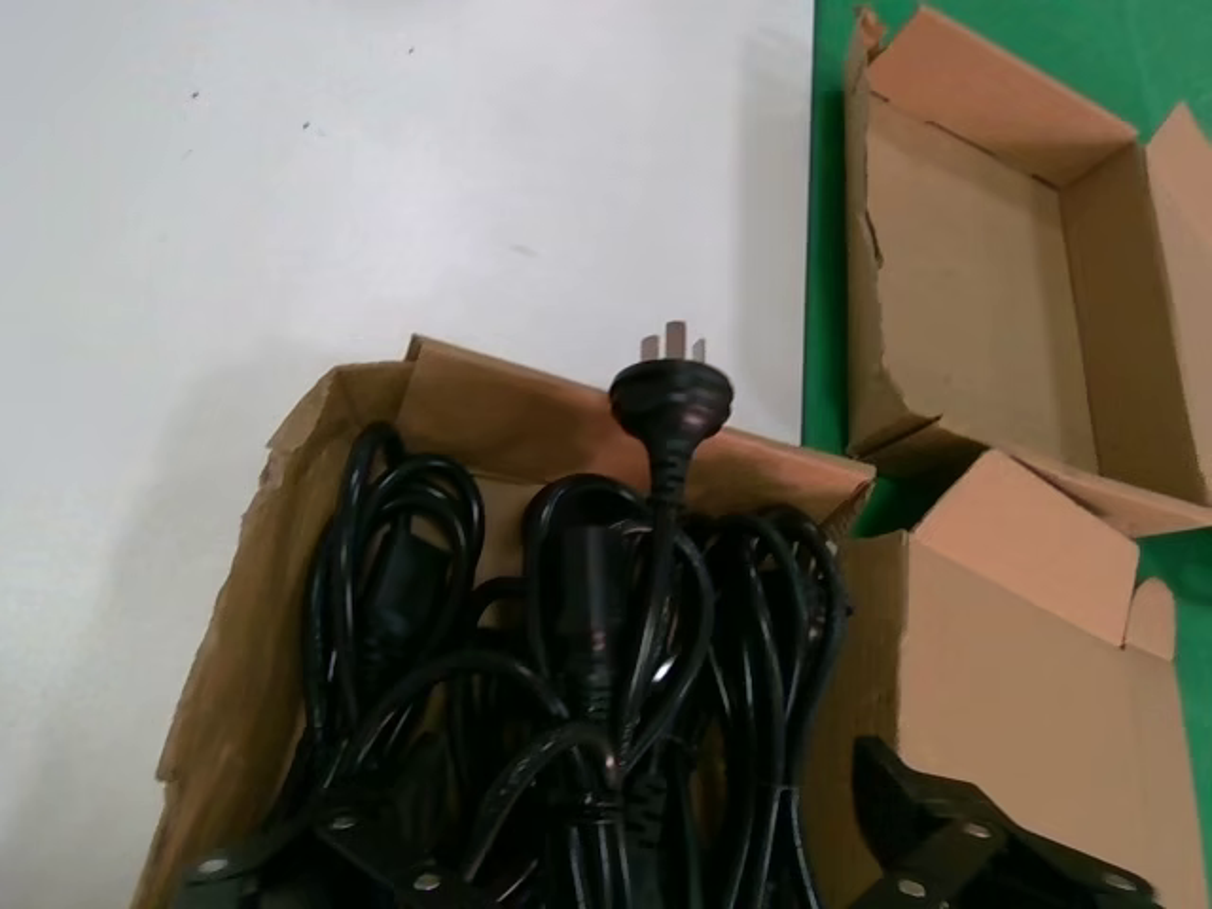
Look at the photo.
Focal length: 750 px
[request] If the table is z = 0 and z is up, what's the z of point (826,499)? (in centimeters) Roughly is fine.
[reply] 3
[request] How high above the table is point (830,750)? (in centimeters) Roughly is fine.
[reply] 2
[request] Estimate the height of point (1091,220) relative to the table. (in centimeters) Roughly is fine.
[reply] 2
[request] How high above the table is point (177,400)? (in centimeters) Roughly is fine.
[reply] 0
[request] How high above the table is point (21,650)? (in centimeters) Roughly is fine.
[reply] 0
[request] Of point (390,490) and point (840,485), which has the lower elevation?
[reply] point (390,490)
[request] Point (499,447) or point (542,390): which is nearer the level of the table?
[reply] point (499,447)
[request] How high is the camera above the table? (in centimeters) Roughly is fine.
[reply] 26
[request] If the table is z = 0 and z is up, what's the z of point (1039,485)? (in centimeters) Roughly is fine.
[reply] 5
